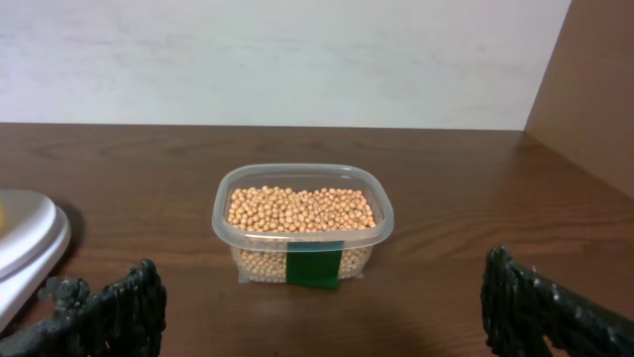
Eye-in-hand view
the white scale @ (36, 228) forward separation from the fingertips along the gripper's axis: 16.9 centimeters
L/R of the white scale @ (36, 228) w.r.t. gripper: left
